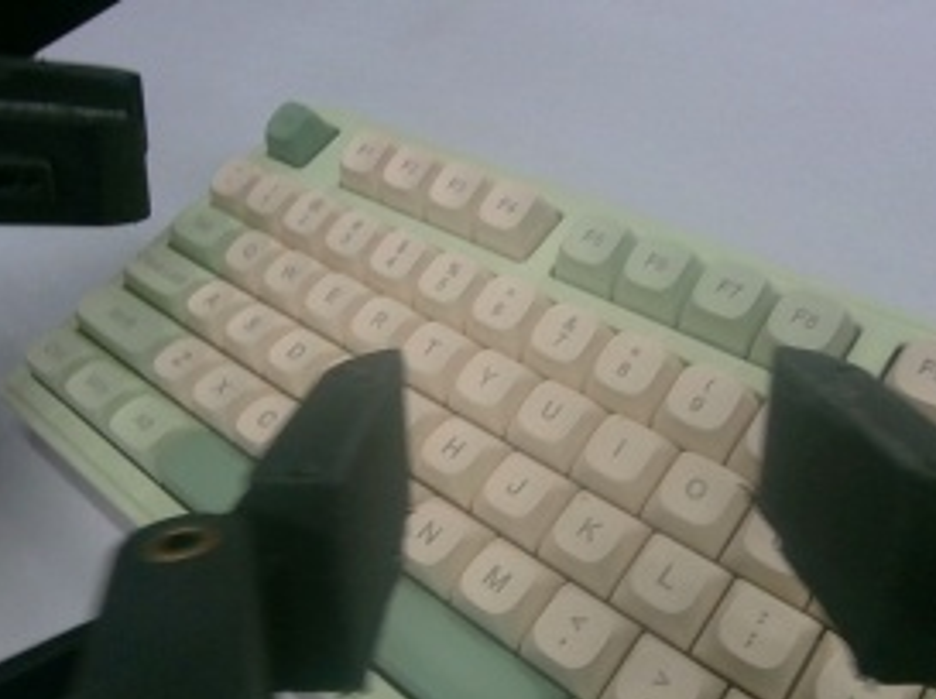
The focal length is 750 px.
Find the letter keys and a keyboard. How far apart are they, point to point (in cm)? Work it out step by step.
Letter keys: at (581, 515), depth ≈ 15.5 cm
Keyboard: at (495, 323), depth ≈ 18.5 cm
Gap in the image plane ≈ 4.7 cm
Depth gap = 18.5 − 15.5 = 3.0 cm
Total distance = √(gap in the image plane² + depth gap²) = √(4.7² + 3.0²) = 5.6 cm
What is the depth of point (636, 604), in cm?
14.4
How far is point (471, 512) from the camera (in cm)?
16.7
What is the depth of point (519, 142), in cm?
28.1
